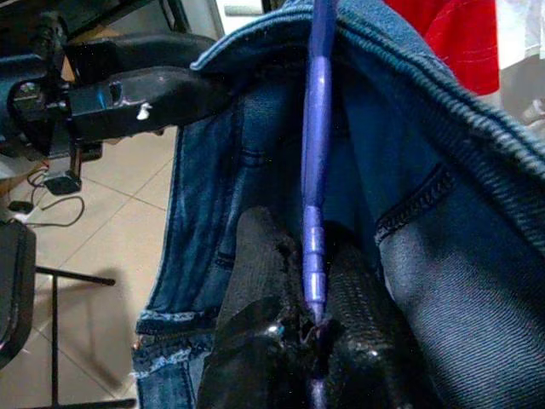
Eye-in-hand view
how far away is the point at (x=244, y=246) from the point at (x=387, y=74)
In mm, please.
Straight line: 50 mm.

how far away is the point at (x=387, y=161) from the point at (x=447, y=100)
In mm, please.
Straight line: 47 mm.

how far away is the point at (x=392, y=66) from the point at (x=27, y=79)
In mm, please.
Straight line: 147 mm.

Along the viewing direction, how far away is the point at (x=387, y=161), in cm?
Estimated at 11 cm.

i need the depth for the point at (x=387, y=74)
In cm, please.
About 8 cm.

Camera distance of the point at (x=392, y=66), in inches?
Close to 3 in.

